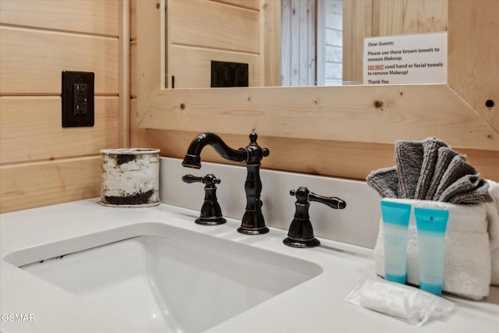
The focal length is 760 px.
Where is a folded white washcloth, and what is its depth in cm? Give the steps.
Location: (455, 249)
Edges: (380, 227), (490, 261)
Size in the image = sqrt((490 - 380)^2 + (261 - 227)^2) = 115 px
Physical size ≈ 15.1 cm
Distance = focal length * physical size / size in the image = 760 * 15.1 / 115 = 99.8 cm
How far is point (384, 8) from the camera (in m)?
1.240
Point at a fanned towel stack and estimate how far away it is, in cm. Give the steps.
Location: (452, 195)
Edges: (407, 142), (486, 295)
Size in the image = sqrt((486 - 407)^2 + (295 - 142)^2) = 172 px
Physical size ≈ 22.9 cm
Distance = focal length * physical size / size in the image = 760 * 22.9 / 172 = 101.2 cm
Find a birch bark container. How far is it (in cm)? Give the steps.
Location: (130, 177)
Edges: (113, 206), (146, 148)
Size in the image = sqrt((146 - 113)^2 + (206 - 148)^2) = 67 px
Physical size ≈ 13.1 cm
Distance = focal length * physical size / size in the image = 760 * 13.1 / 67 = 148.6 cm
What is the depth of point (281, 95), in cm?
132.9
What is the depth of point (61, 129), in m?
1.534
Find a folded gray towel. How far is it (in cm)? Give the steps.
Location: (429, 175)
Edges: (372, 171), (487, 182)
Size in the image = sqrt((487 - 372)^2 + (182 - 171)^2) = 116 px
Physical size ≈ 15.7 cm
Distance = focal length * physical size / size in the image = 760 * 15.7 / 116 = 102.9 cm
